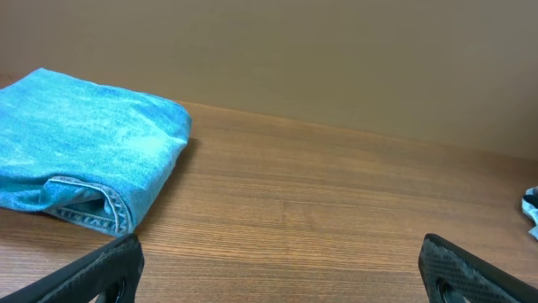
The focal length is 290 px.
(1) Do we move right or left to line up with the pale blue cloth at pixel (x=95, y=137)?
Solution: Left.
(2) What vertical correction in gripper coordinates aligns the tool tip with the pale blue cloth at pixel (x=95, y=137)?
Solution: 2.6in down.
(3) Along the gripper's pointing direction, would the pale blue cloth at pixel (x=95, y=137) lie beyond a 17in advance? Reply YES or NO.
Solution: NO.
